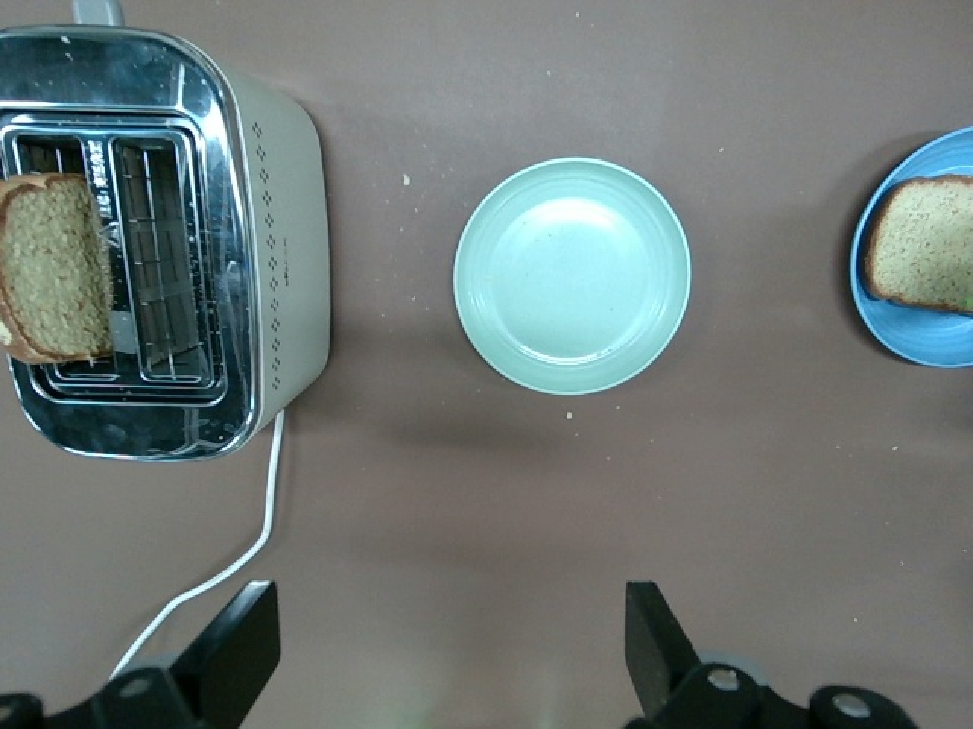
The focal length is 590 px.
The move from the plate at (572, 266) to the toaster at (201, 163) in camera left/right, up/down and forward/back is 23 cm to the left, 2 cm up and 19 cm back.
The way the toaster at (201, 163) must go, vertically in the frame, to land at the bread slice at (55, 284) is down.
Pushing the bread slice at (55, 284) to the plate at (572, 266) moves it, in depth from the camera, farther
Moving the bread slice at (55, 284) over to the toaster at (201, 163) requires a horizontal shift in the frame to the right.
